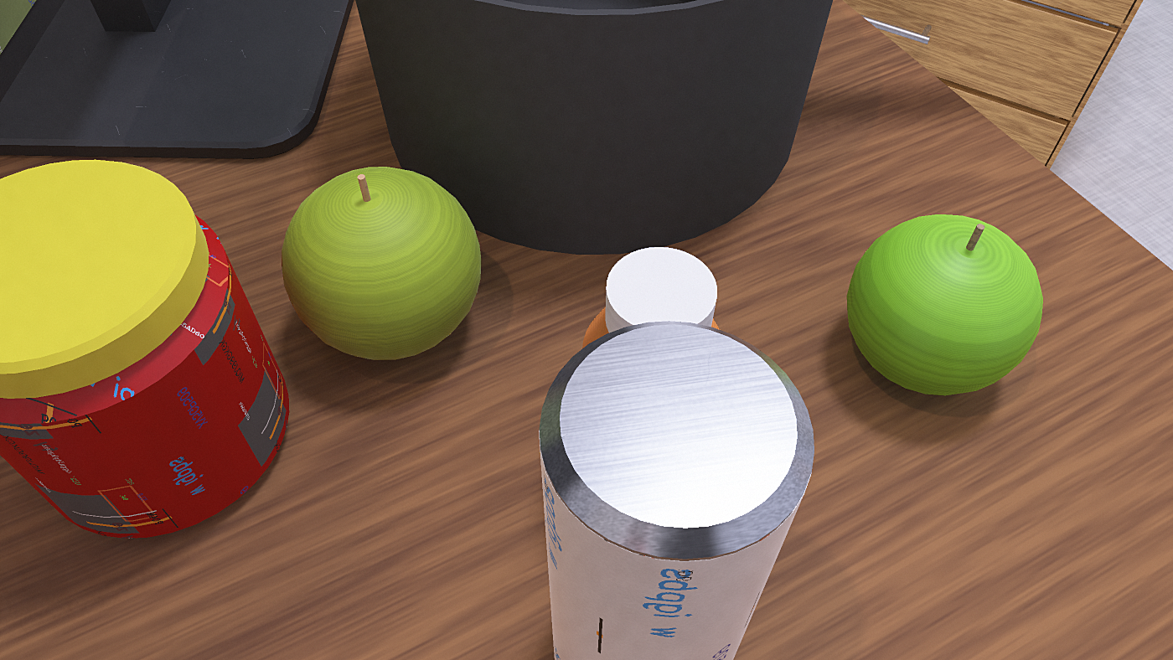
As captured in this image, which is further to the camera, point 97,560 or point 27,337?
point 97,560

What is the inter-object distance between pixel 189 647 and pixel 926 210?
1.079 feet

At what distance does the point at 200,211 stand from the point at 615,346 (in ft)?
0.91

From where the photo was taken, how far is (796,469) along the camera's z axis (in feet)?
0.55

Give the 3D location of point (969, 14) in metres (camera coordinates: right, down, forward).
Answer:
(0.522, -0.430, 1.235)

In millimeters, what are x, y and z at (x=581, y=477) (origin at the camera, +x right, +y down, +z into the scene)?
(-1, 27, 164)

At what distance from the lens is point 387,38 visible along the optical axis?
333 mm

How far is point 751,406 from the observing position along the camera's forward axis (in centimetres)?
17.4

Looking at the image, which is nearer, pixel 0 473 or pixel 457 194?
pixel 0 473

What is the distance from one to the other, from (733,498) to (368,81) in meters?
0.35

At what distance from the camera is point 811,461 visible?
171mm

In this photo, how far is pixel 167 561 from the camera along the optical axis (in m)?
0.29

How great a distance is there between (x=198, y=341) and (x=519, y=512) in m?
0.12

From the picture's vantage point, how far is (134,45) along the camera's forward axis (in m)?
0.45

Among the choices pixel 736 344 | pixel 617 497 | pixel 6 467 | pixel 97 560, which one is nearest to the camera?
pixel 617 497

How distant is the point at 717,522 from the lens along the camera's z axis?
0.16 meters

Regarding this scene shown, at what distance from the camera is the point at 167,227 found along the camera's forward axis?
0.25m

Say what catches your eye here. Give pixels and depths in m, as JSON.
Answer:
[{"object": "jar", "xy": [127, 353], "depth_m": 0.237}]
